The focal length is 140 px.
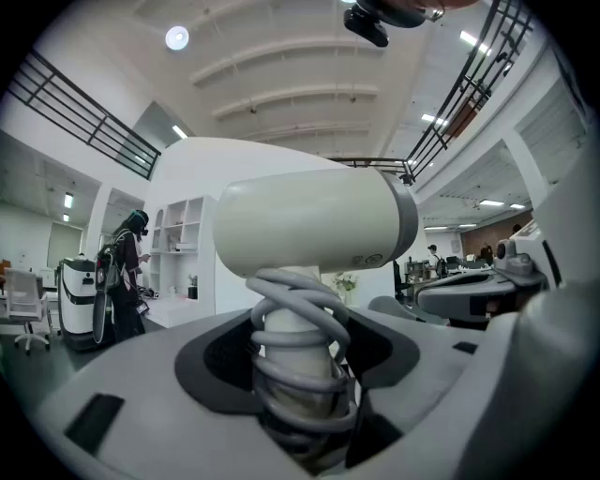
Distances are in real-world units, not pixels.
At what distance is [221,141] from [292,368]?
8.653ft

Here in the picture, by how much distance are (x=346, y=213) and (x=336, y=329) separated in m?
0.072

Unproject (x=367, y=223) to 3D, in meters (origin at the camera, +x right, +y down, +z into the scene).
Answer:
(0.043, -0.010, 0.083)

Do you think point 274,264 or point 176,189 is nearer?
point 274,264

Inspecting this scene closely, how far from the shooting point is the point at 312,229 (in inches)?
3.34

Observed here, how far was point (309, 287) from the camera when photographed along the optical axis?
8.4 cm

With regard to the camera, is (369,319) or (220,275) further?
(220,275)

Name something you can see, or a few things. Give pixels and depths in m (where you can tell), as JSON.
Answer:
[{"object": "handle", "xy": [292, 340], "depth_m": 0.070}, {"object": "barrel", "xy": [308, 219], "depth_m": 0.084}, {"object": "cord", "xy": [298, 286]}]

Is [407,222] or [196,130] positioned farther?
[196,130]

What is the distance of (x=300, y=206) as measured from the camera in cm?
8.5

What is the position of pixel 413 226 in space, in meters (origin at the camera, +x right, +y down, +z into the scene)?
(0.083, -0.010, 0.085)

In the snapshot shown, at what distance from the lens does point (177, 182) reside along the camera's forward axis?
1.728 m

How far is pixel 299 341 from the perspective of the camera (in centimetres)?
7.0

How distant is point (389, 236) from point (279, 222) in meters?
0.073

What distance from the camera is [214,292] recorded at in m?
1.400

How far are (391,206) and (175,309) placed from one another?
1507 millimetres

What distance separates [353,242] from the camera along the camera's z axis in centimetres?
8.8

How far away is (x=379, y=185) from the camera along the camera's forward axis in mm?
83
